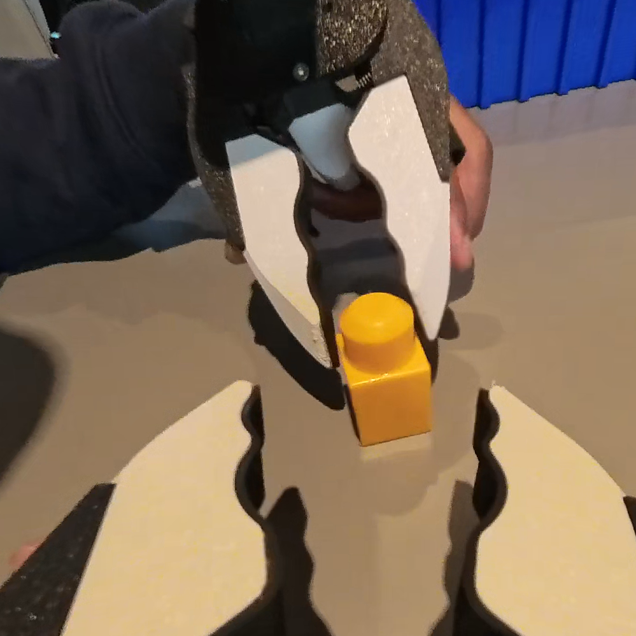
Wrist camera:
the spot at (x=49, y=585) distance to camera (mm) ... 70
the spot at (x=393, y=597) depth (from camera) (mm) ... 158
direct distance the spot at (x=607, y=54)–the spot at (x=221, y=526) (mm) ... 482
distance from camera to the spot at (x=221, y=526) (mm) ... 79
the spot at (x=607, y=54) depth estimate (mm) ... 425
